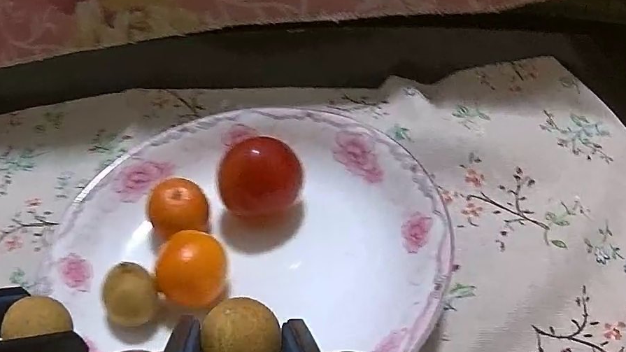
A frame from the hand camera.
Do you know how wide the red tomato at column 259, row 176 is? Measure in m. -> 0.040 m
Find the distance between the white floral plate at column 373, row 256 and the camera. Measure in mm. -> 227 mm
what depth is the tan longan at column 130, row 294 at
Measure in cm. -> 21.8 cm
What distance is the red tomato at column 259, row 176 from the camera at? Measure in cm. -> 23.8 cm
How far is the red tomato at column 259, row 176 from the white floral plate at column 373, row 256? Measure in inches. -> 2.5 in
